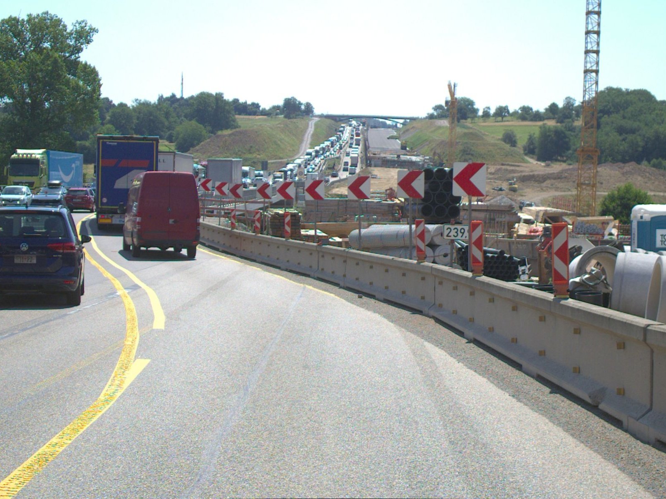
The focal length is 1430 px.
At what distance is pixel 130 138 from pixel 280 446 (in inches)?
2015

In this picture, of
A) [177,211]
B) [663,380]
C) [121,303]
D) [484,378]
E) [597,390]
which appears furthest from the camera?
[177,211]

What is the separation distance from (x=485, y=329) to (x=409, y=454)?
8572 millimetres

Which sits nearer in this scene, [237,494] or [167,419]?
[237,494]

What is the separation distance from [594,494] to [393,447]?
1.96 m

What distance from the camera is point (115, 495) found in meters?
7.93

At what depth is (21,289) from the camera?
72.9 feet

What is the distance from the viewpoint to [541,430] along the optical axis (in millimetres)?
10547

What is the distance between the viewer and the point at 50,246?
874 inches

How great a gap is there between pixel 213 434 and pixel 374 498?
2.45 meters

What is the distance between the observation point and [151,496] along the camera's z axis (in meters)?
7.96

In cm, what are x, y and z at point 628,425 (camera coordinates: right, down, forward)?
(221, 131, 1069)

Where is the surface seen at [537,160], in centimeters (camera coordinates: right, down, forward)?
(304, -131, 2119)

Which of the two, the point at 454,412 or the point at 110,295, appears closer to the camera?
the point at 454,412

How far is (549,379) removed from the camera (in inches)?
535

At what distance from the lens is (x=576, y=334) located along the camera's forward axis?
12.9 metres

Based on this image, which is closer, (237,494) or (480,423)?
(237,494)

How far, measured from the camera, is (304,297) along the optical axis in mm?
27022

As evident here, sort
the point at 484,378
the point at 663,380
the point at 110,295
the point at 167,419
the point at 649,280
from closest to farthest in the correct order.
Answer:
the point at 663,380
the point at 167,419
the point at 484,378
the point at 649,280
the point at 110,295

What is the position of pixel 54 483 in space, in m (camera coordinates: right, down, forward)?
(-1.60, 1.34, 8.21)

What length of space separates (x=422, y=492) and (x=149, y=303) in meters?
16.4

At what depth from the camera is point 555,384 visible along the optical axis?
13.4 metres

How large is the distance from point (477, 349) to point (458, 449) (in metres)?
7.15
